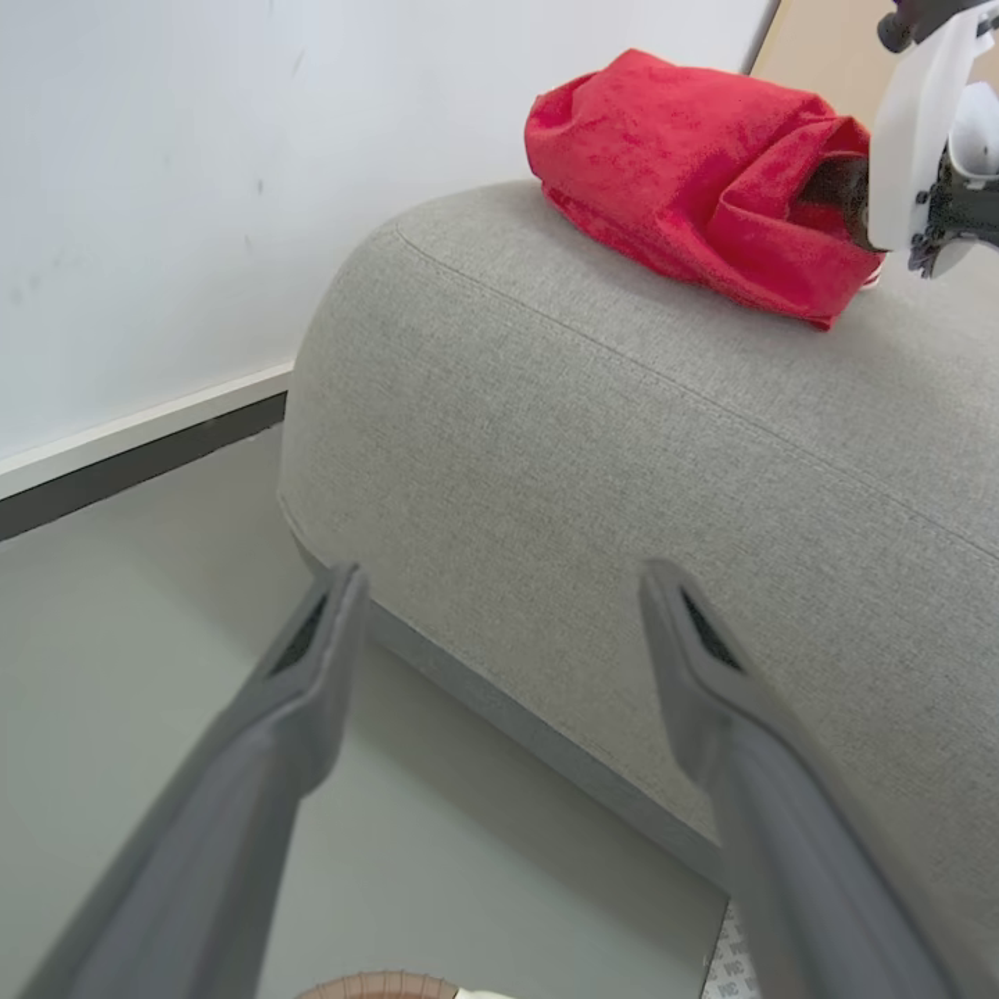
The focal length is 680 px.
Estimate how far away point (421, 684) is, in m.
0.545
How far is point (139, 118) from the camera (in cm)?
45.0
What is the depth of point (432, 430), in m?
0.370
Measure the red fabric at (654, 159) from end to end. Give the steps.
Real size ≈ 18.3 cm
Endpoints: (527, 120), (840, 218)
Apparent size = √((840 - 527)² + (218 - 120)²) = 328 px
